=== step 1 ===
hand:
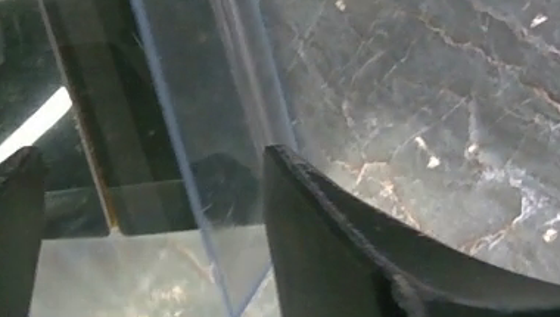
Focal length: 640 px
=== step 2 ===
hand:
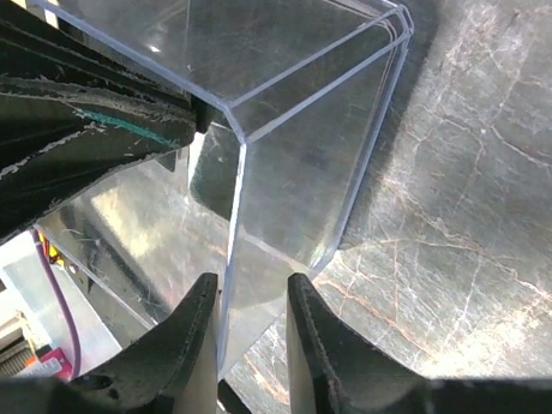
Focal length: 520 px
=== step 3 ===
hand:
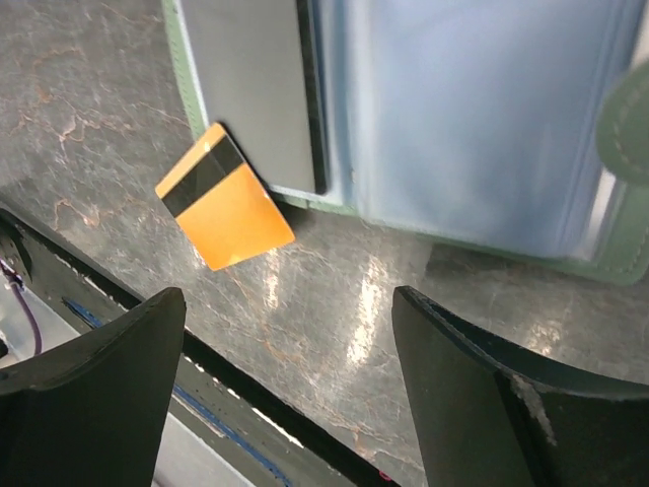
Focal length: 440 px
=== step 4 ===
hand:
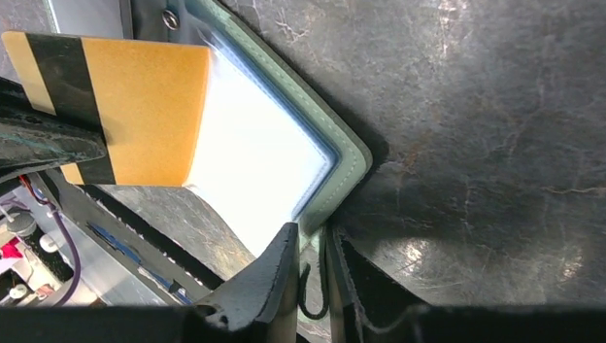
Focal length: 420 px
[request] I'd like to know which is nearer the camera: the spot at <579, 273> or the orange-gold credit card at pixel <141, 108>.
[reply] spot at <579, 273>
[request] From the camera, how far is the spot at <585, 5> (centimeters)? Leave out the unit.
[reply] 6.5
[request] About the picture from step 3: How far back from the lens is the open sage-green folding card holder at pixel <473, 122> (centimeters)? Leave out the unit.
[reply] 11.3
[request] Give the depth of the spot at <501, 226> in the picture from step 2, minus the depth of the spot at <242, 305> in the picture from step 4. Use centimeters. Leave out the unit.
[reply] 5.2
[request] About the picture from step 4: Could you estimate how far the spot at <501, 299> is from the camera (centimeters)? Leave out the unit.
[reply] 11.4
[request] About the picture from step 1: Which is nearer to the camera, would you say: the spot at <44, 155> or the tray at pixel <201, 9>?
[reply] tray at pixel <201, 9>
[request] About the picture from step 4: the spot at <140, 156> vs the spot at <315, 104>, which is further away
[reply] spot at <140, 156>
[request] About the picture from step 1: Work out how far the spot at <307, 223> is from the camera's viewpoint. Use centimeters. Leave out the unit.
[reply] 11.2
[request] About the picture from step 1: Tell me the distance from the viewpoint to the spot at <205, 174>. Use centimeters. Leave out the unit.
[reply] 17.6
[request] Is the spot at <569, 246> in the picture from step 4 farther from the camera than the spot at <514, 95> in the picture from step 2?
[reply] no
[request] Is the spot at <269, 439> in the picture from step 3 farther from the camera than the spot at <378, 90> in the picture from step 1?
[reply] yes
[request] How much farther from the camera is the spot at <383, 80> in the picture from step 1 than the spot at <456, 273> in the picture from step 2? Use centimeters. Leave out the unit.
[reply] 2.6
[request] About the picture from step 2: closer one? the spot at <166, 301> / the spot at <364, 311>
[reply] spot at <364, 311>
